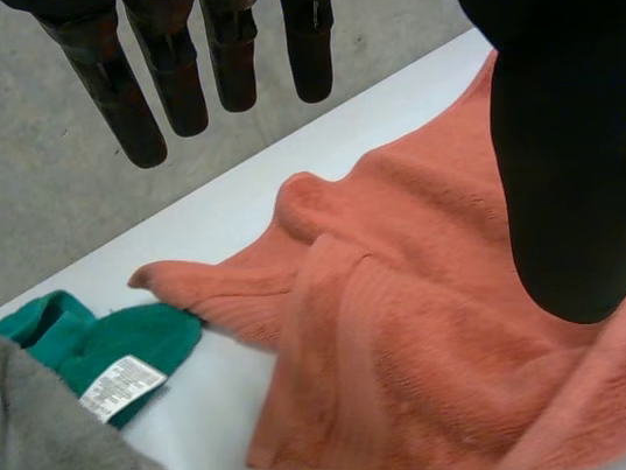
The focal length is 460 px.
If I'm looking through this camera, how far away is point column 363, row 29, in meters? 0.75 meters, roughly.
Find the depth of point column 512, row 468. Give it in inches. 7 inches.
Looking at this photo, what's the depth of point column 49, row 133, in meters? About 0.58 meters from the camera.
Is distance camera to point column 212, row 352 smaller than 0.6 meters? yes
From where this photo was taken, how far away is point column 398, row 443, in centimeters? It's about 21 centimeters away.
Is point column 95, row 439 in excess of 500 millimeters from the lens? no
